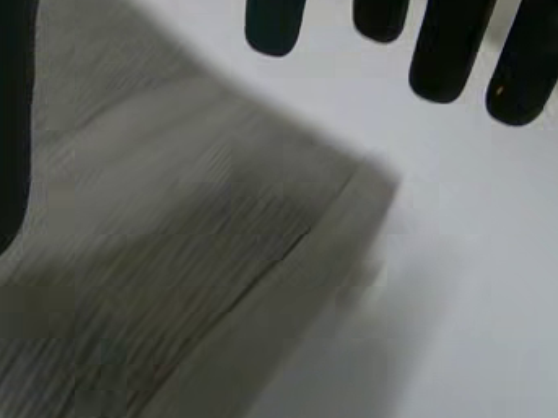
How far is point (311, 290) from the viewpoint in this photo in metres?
0.31

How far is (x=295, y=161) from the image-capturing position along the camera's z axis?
359mm

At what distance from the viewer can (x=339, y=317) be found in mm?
303

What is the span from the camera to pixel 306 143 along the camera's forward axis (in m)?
0.37

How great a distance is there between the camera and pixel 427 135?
436 millimetres

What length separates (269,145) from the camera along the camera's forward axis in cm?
35.8

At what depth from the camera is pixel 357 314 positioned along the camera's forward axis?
0.31m
